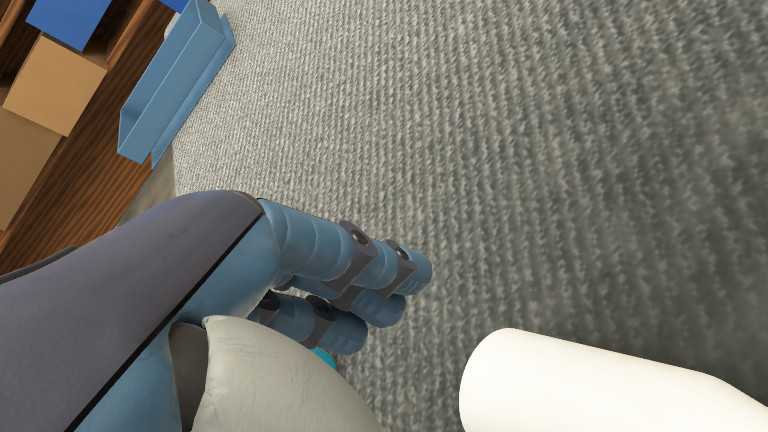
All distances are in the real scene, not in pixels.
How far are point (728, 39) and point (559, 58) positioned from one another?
0.402 ft

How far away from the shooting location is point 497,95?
49.0 cm

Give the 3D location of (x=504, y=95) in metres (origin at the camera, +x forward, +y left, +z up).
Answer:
(0.483, -0.095, 0.095)

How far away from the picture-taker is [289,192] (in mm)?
701

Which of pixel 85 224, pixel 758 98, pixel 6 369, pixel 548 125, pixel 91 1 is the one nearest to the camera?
pixel 6 369

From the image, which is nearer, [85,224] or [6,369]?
[6,369]

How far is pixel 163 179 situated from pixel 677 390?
4.220m

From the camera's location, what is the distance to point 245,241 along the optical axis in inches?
4.13

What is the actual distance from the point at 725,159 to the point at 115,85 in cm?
406.2

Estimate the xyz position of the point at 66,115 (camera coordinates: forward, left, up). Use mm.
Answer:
(3346, 1740, 551)

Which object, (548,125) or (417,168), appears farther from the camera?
(417,168)

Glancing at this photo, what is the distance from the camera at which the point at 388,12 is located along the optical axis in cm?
69.8

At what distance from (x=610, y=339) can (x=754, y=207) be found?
9.8 centimetres

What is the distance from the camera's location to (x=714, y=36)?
0.360m

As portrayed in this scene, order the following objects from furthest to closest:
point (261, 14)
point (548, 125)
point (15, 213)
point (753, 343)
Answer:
point (15, 213)
point (261, 14)
point (548, 125)
point (753, 343)

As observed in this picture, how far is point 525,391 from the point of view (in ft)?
0.931

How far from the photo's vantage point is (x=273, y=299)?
0.169 metres

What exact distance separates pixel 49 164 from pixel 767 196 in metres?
3.903

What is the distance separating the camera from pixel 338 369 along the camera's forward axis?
499mm

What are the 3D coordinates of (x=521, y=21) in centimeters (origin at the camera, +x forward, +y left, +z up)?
(50.6, -11.4, 16.1)

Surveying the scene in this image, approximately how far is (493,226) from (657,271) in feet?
0.421

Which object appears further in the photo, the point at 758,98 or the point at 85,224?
the point at 85,224

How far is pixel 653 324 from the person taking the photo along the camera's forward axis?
317 mm
